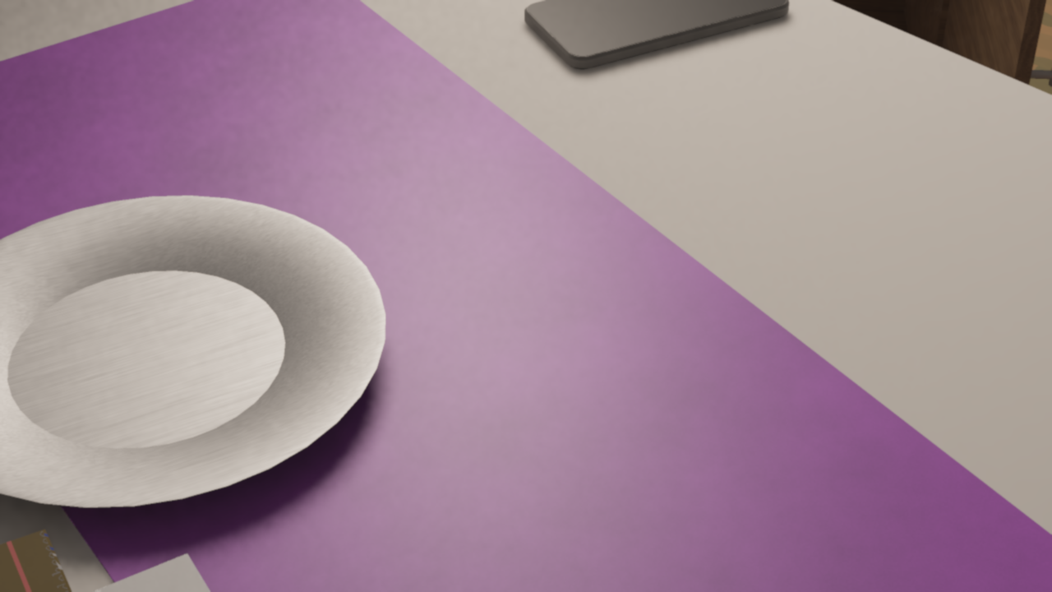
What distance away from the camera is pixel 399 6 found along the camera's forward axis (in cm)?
103.2

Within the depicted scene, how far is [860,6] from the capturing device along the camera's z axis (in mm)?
2213

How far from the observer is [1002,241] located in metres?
0.851

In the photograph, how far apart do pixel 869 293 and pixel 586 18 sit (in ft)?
0.896

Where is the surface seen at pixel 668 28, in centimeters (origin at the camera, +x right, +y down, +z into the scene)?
(8.0, -15.1, 99.6)

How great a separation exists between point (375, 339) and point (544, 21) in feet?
0.989

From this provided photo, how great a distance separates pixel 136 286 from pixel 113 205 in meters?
0.054

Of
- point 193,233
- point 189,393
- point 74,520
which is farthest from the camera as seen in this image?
point 193,233

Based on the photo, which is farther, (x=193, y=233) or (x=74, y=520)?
(x=193, y=233)

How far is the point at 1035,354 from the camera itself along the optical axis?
2.575 feet

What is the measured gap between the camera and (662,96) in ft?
3.131

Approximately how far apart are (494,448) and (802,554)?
13.5 cm

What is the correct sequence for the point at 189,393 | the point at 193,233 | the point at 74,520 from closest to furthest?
the point at 74,520
the point at 189,393
the point at 193,233

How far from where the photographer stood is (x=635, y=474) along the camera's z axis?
72.4cm

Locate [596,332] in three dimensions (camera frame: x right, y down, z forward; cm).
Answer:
(3.2, 1.6, 79.5)

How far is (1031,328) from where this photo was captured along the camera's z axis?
2.623 ft

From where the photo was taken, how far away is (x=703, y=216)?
2.846ft

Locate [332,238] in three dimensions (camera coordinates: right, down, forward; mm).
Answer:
(-91, -27, 826)

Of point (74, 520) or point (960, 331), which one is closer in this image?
point (74, 520)

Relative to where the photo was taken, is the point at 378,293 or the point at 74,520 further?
the point at 378,293

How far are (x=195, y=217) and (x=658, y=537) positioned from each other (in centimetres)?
28.9

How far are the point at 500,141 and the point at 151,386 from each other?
246 millimetres

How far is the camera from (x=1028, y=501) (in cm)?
71.3
